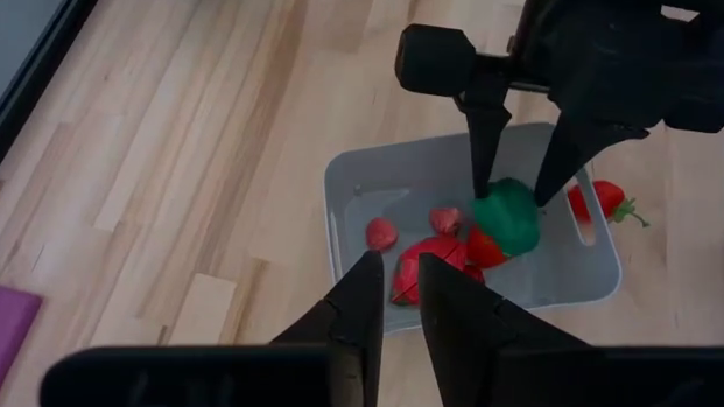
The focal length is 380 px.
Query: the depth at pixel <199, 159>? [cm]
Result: Approximately 39.0 centimeters
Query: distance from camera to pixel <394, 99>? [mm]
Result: Approximately 402 millimeters
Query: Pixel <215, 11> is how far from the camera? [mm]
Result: Approximately 460 millimeters
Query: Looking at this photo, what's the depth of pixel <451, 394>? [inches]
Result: Approximately 3.0 inches
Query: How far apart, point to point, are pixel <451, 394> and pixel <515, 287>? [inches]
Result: Approximately 11.0 inches
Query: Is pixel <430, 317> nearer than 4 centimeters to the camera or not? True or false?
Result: False
